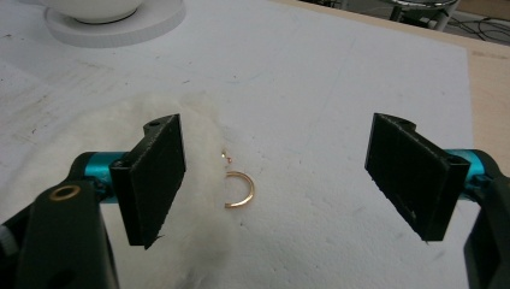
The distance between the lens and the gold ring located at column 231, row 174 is 7.3 in.
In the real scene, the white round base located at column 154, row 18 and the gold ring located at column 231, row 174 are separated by 9.4 in, point to point.
